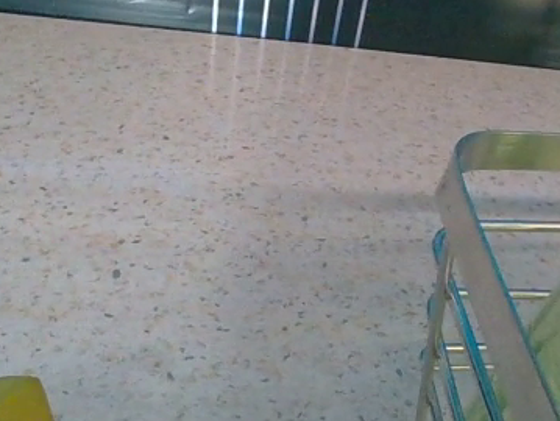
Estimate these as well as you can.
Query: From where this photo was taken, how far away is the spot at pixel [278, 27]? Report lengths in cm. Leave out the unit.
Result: 46.2
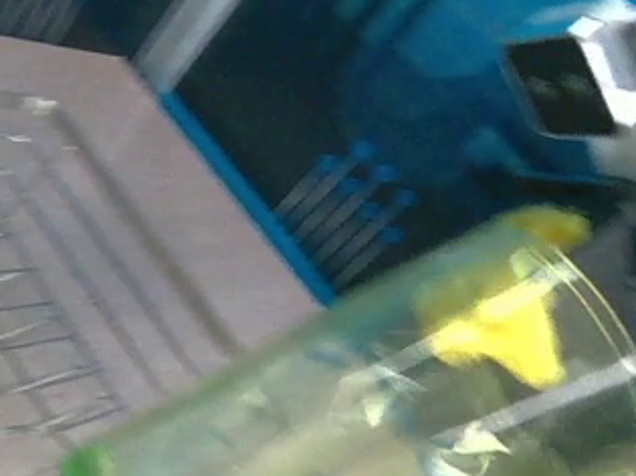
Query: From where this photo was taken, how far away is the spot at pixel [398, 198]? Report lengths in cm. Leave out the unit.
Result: 87.7
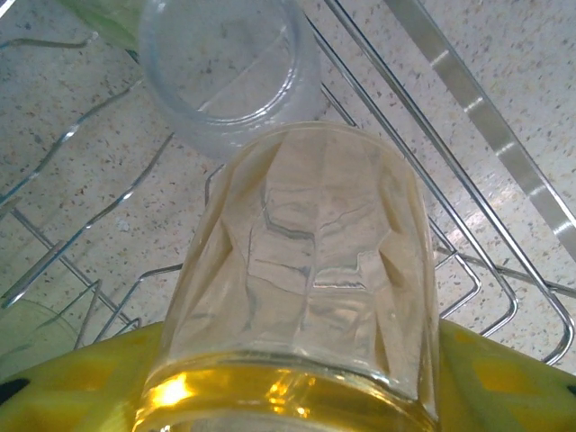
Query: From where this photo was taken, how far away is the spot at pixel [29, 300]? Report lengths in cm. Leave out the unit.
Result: 23.1
